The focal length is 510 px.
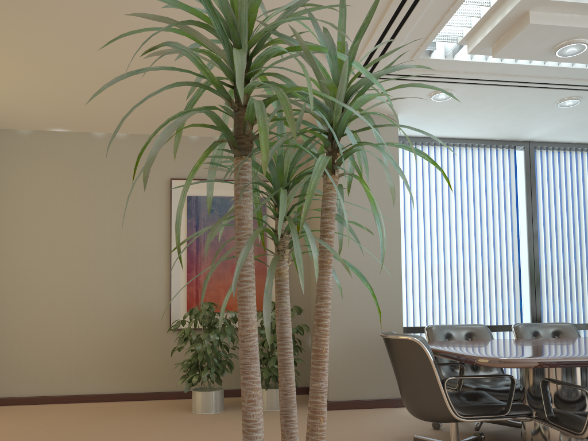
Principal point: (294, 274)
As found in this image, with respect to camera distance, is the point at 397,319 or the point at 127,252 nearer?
the point at 397,319

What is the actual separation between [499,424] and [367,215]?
2331 millimetres

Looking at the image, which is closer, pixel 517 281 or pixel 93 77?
pixel 93 77

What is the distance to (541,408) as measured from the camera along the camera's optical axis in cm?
300

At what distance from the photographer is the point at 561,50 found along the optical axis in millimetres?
3599

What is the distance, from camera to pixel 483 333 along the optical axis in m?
4.50

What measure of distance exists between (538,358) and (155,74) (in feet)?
12.1

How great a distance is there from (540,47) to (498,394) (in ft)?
8.31

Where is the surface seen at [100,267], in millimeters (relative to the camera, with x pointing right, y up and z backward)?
(-2181, 80, -5698)

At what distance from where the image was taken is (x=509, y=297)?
620 cm

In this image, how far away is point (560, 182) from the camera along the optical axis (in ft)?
21.2

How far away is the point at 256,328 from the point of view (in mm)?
1253

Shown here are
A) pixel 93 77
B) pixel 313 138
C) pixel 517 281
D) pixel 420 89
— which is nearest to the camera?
pixel 313 138

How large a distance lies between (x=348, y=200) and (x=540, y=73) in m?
2.03

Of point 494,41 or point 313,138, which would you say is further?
point 494,41

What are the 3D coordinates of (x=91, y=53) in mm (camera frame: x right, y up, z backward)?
(-1595, 1739, -3991)

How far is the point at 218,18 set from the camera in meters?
1.20

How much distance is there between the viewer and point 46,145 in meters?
5.69

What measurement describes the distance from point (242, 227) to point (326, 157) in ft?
0.87

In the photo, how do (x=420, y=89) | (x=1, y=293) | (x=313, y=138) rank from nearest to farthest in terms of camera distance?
(x=313, y=138)
(x=420, y=89)
(x=1, y=293)

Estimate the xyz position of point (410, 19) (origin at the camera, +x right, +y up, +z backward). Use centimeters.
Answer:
(82, 178, -353)

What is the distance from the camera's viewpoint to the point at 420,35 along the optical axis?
378 centimetres

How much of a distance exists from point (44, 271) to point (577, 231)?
6.43m
